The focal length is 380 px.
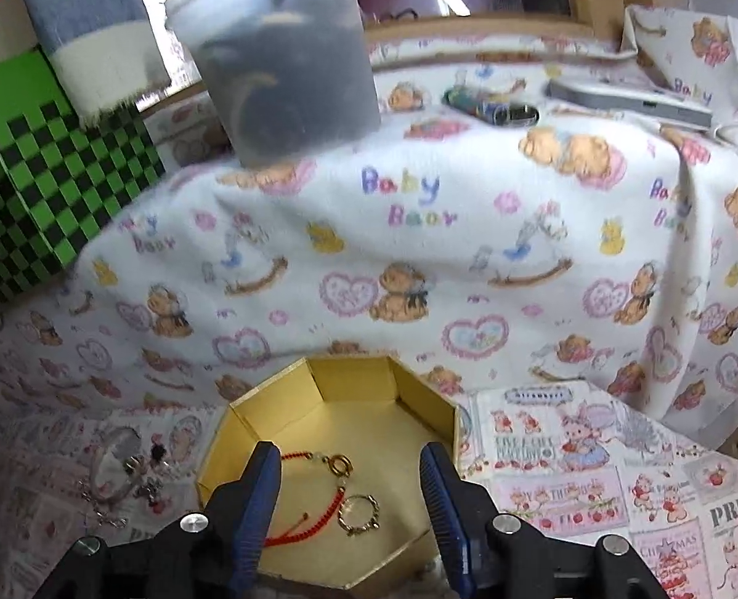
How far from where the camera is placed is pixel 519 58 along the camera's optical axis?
200mm

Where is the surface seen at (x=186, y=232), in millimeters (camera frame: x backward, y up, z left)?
(-165, 35, 87)

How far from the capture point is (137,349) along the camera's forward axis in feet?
0.715

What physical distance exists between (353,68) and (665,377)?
231 millimetres

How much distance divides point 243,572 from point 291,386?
15.0 cm

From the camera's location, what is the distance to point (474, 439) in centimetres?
18.3

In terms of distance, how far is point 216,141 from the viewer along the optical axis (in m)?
0.241

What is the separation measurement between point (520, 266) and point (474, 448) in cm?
9.4

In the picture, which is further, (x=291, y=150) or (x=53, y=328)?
(x=53, y=328)

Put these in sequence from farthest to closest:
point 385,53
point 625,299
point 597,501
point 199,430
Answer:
point 199,430
point 385,53
point 625,299
point 597,501

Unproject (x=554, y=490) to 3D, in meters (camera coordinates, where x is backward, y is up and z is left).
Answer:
(-0.152, -0.090, -0.093)

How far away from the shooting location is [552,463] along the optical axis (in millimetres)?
165

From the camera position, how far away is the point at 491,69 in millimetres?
202

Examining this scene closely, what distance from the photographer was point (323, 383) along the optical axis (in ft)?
0.704

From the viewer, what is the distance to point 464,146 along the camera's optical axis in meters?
0.139

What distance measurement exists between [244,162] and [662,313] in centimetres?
23.6

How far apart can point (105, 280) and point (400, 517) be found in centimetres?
20.6

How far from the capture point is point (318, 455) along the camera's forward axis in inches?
7.62

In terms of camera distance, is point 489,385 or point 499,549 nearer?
point 499,549

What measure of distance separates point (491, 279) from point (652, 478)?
0.477ft

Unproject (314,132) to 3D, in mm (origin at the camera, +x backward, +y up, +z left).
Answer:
(-156, 76, 23)

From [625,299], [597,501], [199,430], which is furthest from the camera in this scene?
[199,430]
